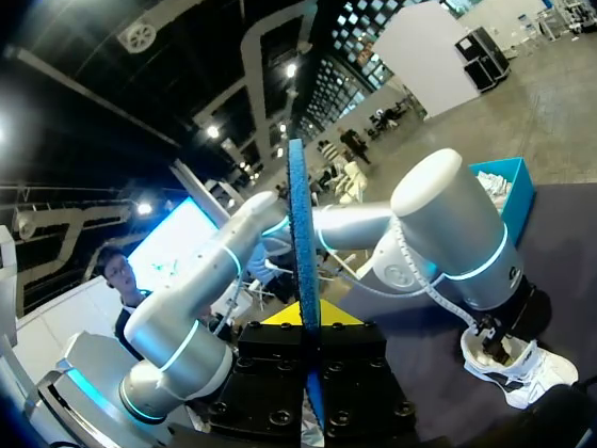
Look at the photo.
**Question:** What depth does the camera see the spot at pixel (462, 78) at? In cm, please.
**Answer:** Around 337 centimetres.

**Question:** Say how far the spot at pixel (141, 208) is from the spot at pixel (302, 79). In cm, please.
**Answer:** About 669 centimetres.

**Question:** distance from camera to the spot at pixel (171, 241)? In cm, please.
**Answer:** Its depth is about 164 centimetres.

